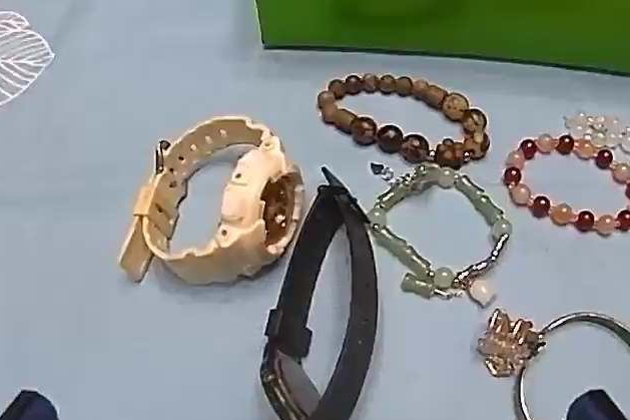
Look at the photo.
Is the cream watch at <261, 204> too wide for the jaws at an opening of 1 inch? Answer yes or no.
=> yes
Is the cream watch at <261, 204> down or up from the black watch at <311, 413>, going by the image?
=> up
